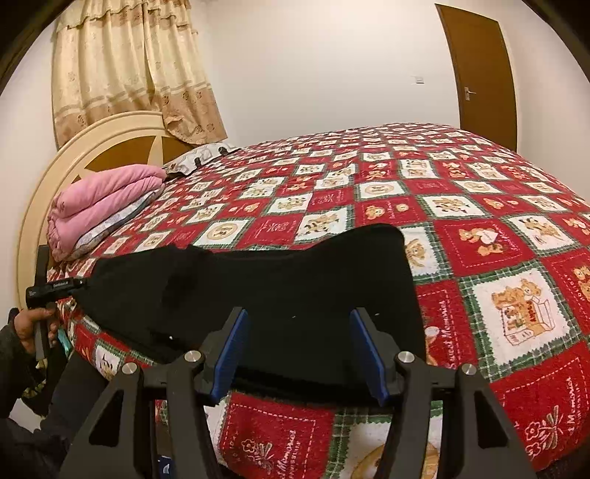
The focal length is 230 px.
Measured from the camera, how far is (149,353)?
0.193m

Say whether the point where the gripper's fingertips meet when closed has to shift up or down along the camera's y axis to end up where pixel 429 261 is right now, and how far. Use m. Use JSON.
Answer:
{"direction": "up", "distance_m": 0.029}

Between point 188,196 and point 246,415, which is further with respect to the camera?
point 188,196

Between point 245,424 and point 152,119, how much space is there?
1.676 m

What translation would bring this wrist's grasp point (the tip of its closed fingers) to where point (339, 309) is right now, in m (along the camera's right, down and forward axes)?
(0.031, 0.006, 0.037)

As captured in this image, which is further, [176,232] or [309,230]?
[176,232]

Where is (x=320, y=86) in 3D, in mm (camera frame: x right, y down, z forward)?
(248, -1722, 1857)

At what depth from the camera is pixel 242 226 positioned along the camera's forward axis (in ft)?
1.215

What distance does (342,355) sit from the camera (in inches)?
5.45

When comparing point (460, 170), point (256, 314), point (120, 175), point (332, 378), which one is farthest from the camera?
point (120, 175)

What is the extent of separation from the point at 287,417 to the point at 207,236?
311 millimetres

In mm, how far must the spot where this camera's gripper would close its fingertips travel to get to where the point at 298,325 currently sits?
46

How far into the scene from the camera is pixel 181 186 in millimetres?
822

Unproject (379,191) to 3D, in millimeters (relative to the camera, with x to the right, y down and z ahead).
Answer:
(140, -104, 357)

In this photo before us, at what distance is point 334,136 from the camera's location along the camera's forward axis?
1.056m

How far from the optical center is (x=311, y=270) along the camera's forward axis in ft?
0.668

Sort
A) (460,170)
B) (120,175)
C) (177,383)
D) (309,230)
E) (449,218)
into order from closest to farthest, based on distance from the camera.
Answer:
(177,383), (449,218), (309,230), (460,170), (120,175)

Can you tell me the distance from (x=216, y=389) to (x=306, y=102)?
2.530m

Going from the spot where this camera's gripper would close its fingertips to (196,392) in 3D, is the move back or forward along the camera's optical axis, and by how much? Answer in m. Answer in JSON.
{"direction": "back", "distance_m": 0.069}

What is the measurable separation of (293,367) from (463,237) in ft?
0.682

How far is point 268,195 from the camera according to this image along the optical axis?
48.1 cm

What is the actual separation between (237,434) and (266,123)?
2.633 m

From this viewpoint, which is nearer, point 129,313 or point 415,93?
point 129,313

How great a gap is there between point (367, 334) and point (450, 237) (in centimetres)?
17.7

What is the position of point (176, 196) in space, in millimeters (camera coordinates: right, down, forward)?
(-433, -206, 718)

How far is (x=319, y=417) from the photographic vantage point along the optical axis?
11.9 cm

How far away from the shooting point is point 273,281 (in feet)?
0.692
